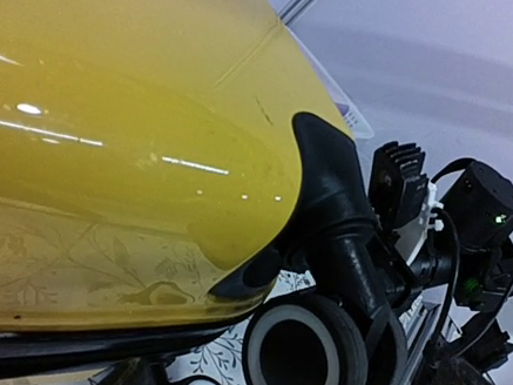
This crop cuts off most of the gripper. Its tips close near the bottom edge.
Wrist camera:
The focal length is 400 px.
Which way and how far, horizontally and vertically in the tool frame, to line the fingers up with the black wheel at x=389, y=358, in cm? right by 3.5 and down by 3.3
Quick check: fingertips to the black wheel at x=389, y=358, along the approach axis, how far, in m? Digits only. 0.033
